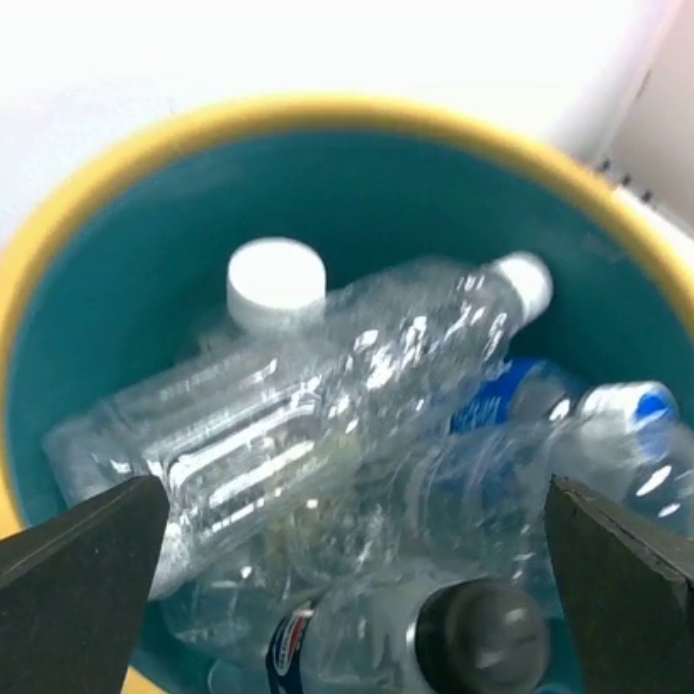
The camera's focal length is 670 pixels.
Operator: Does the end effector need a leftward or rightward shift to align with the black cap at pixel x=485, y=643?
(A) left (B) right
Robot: B
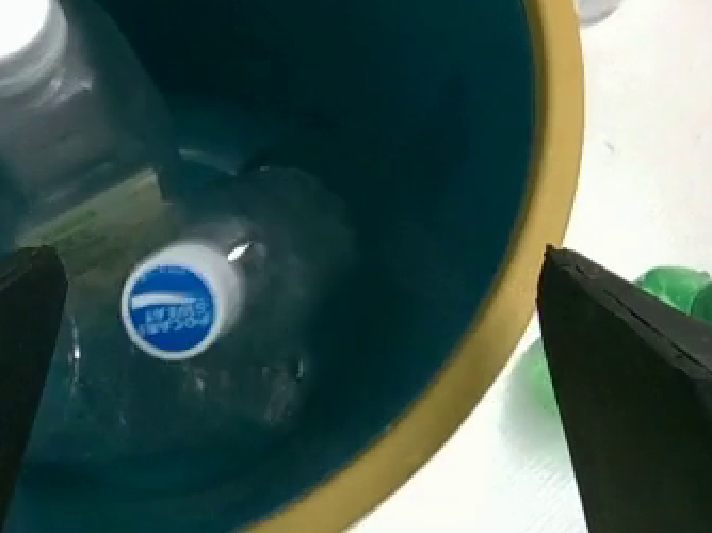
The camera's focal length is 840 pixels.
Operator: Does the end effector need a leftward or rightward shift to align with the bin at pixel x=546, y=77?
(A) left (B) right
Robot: B
